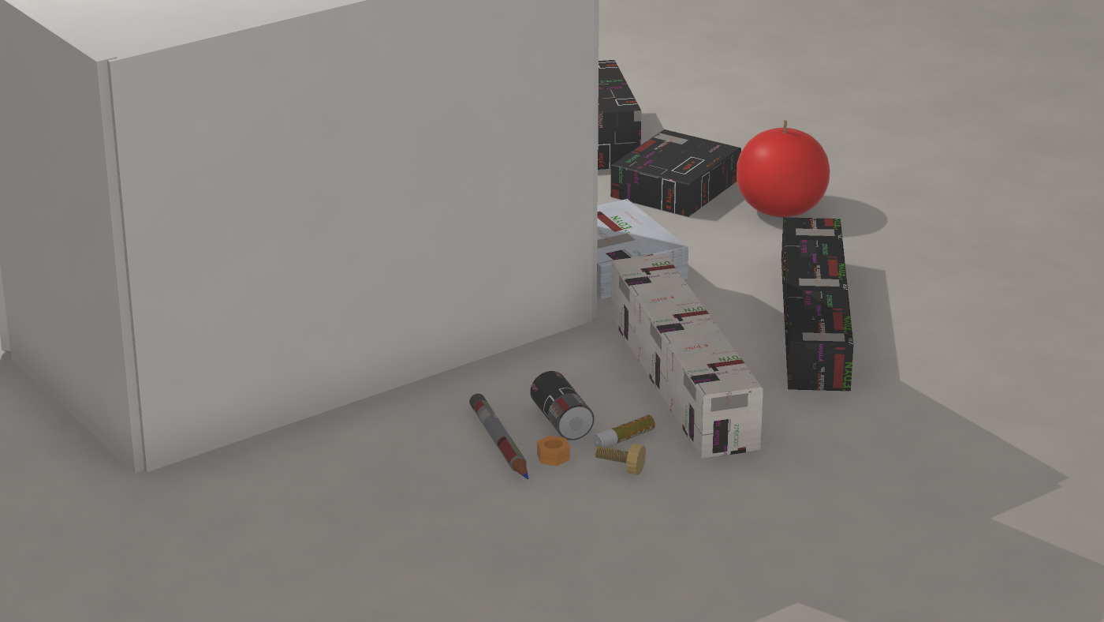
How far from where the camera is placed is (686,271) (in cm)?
180.1

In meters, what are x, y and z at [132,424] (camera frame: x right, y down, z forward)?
(-0.266, 0.072, 1.547)

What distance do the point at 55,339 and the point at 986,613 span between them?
0.632 metres

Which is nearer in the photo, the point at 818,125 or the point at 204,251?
the point at 204,251

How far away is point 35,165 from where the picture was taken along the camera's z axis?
5.115ft

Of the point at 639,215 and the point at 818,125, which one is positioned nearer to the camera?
the point at 639,215

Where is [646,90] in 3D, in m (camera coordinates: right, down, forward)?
(0.082, -0.192, 2.132)

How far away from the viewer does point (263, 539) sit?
1.494 meters

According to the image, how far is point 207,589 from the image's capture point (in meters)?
1.446

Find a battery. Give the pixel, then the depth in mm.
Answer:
(624, 432), 1592 mm

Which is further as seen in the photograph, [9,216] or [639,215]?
[639,215]

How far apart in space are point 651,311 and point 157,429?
13.51 inches

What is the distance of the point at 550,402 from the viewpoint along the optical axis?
5.254 ft

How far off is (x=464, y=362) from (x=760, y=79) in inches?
22.69

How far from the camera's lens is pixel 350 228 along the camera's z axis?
158.7cm

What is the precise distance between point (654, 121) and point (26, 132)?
66.5 cm

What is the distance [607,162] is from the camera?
77.93 inches

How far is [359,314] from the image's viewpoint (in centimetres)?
161.9
